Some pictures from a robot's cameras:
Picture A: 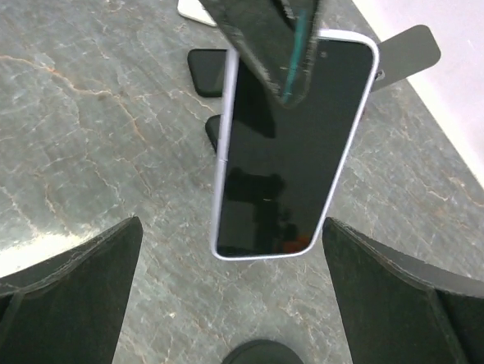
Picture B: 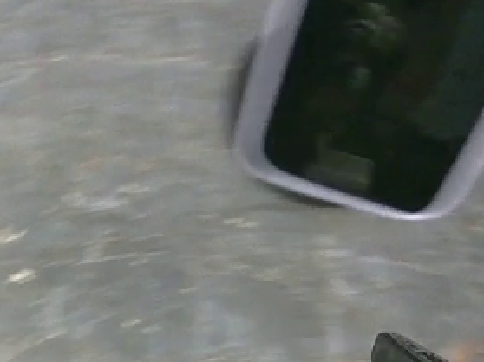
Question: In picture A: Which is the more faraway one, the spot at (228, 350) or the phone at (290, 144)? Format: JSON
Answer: {"value": "spot at (228, 350)"}

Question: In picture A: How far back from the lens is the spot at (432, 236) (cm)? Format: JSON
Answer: {"value_cm": 49.6}

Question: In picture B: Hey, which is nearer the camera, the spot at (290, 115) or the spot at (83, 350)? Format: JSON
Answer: {"value": "spot at (290, 115)"}

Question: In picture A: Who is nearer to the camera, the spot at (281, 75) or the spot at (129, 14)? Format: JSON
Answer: {"value": "spot at (281, 75)"}

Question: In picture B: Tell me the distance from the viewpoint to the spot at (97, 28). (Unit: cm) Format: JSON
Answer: {"value_cm": 40.5}

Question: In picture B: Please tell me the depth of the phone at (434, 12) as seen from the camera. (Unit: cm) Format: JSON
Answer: {"value_cm": 20.0}

